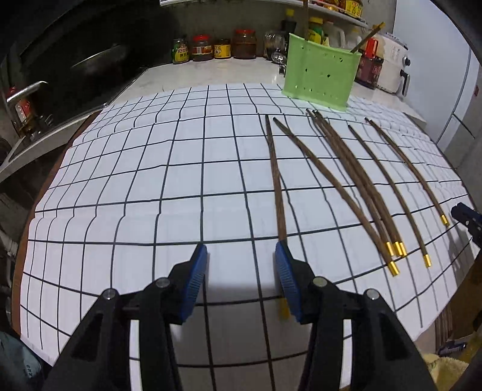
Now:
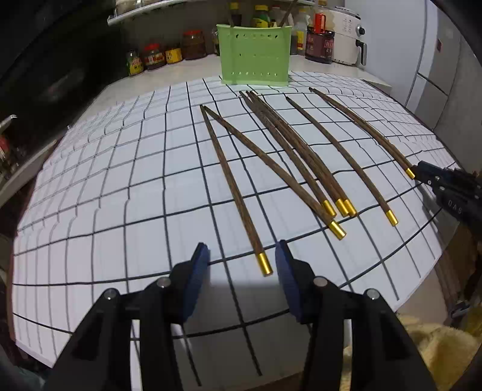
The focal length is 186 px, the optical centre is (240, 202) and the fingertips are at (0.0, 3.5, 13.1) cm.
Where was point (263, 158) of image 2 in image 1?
[340, 191]
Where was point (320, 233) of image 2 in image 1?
[380, 270]
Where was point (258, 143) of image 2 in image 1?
[334, 174]
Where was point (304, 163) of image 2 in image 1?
[372, 202]
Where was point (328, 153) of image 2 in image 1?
[386, 194]
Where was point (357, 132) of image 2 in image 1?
[406, 175]
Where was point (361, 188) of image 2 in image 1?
[409, 232]
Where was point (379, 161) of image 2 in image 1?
[421, 206]
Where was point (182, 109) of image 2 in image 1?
[249, 115]
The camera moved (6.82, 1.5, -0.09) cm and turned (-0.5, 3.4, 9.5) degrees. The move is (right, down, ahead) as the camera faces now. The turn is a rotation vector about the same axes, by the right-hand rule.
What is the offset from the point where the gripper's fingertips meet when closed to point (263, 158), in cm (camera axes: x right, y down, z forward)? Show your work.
Match in image 1: (340, 191)
Lens distortion: too large to triangulate
Depth ≈ 18.3 cm
Right of the camera ≈ 2.3 cm
Down from the camera ≈ -4.5 cm
From the fingertips = (right, down, depth) - fingertips = (2.3, -4.5, 18.3) - (0.0, 3.5, 13.1) = (2.3, -8.0, 5.2) cm
If I closed now, would that point be between the fingertips? no
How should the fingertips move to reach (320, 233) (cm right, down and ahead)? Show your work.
Match in image 1: (380, 270)
Lens distortion: too large to triangulate
Depth ≈ 13.6 cm
Right of the camera ≈ 6.3 cm
Down from the camera ≈ 2.4 cm
From the fingertips = (right, down, depth) - fingertips = (6.3, 2.4, 13.6) - (0.0, 3.5, 13.1) = (6.3, -1.1, 0.5) cm
If I closed now, would that point be between the fingertips? no
